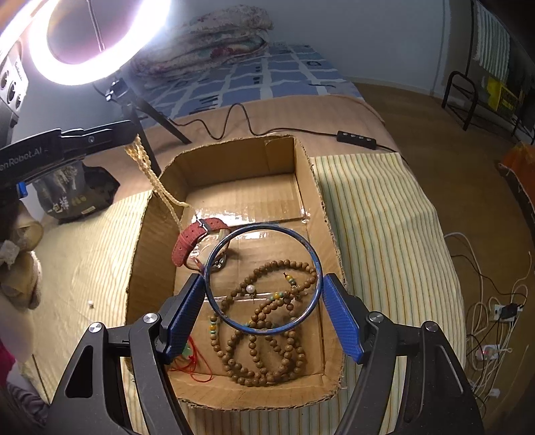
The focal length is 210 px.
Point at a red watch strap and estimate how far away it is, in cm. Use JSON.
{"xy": [196, 231], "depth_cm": 17.3}
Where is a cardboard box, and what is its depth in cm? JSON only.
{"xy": [242, 181], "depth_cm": 27.1}
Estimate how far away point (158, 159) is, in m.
0.364
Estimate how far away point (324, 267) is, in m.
0.163
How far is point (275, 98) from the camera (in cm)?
42.4
